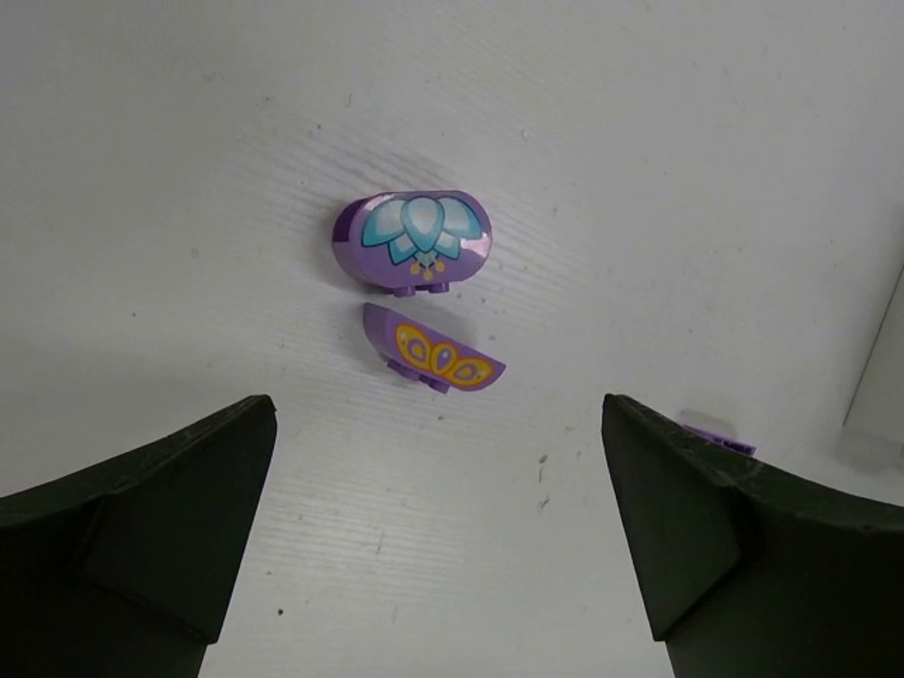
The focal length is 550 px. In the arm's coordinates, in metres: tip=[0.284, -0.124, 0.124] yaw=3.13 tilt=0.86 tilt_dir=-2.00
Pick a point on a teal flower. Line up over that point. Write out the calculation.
Teal flower: pixel (413, 240)
Spot straight below the gripper: (336, 355)
Offset right in the image ≈ 0.024 m
Offset up in the image ≈ 0.049 m
Image right, in the arm's axes = (cos(yaw), sin(yaw)) = (cos(3.13), sin(3.13)) = (-1.000, 0.012)
Image up, in the arm's axes = (-sin(yaw), cos(yaw)) = (-0.012, -1.000)
Move = offset right × image right + offset up × image up = 0.024 × (-1.000, 0.012) + 0.049 × (-0.012, -1.000) = (-0.025, -0.049) m
Target = tip + move = (0.284, -0.124) + (-0.025, -0.049) = (0.259, -0.173) m
Length of the move = √((-0.025)² + (-0.049)²) = 0.055 m
Lined up before moving (within 0.02 m)? 0.055 ≥ 0.02, so no
